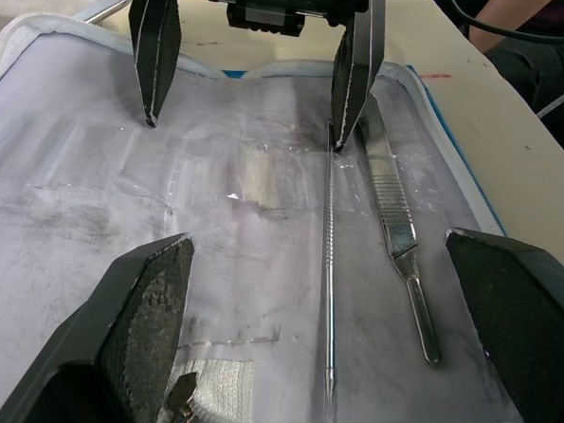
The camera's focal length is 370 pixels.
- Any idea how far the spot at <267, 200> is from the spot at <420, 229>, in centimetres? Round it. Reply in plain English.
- That's roughly 5 cm.
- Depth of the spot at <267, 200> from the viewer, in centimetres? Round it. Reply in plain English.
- Around 11 cm.
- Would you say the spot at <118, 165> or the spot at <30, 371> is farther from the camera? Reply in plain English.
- The spot at <118, 165> sits farther back.
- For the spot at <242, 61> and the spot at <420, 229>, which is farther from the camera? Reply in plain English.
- The spot at <242, 61> is farther.
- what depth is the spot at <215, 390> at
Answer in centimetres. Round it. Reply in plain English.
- Maybe 8 cm.
